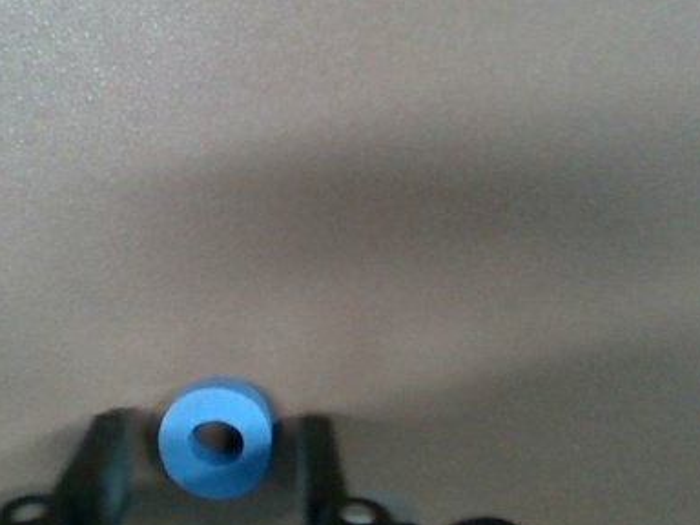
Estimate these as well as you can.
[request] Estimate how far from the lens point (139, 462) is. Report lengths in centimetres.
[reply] 16.1 cm.
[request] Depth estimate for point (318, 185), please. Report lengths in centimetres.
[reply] 15.2 cm.
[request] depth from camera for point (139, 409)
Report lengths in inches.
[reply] 6.2 in.
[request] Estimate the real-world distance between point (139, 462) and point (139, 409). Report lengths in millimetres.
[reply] 13 mm.
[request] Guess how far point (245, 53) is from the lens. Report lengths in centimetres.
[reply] 14.5 cm.
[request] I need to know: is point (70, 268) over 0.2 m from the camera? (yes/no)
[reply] No.
